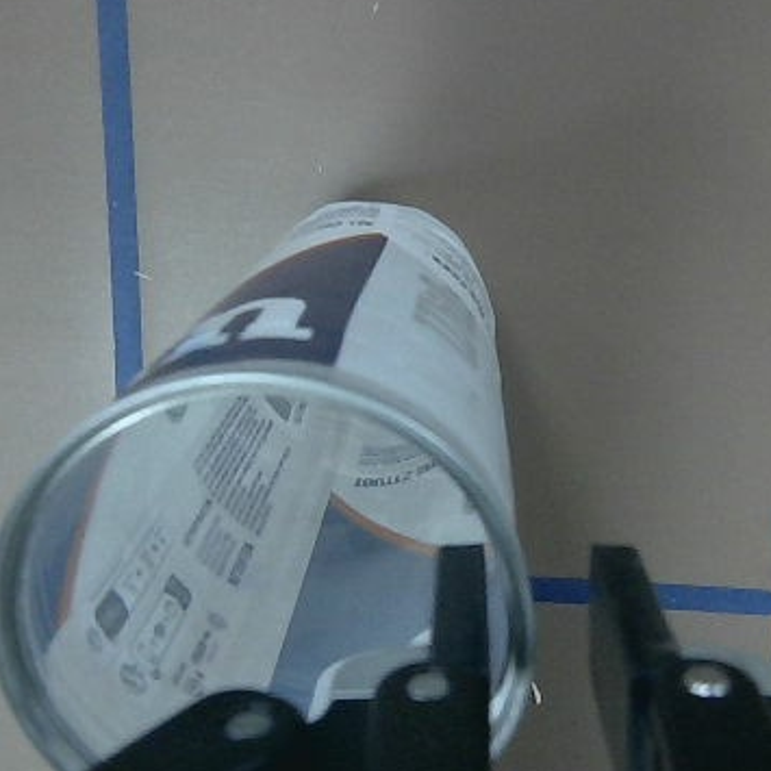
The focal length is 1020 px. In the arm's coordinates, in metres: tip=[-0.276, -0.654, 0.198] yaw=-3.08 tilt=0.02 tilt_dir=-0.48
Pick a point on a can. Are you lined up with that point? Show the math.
Can: pixel (239, 528)
Where the gripper would land: (540, 609)
Error right in the image ≈ -0.061 m
Error up in the image ≈ -0.006 m (measured in the arm's xy plane; from this camera angle, the point appears above the landing spot)
Image right, in the arm's axes = (cos(yaw), sin(yaw)) = (cos(-3.08), sin(-3.08)) = (-0.998, -0.062)
Image up, in the arm's axes = (-sin(yaw), cos(yaw)) = (0.062, -0.998)
Move = error right * image right + error up * image up = -0.061 * (-0.998, -0.062) + (-0.006) * (0.062, -0.998) = (0.061, 0.010) m
New position = tip + move = (-0.276, -0.654) + (0.061, 0.010) = (-0.215, -0.644) m
Distance to move = sqrt(0.061^2 + 0.010^2) = 0.062 m
Lined up (within 0.02 m)? 0.062 >= 0.02, so no
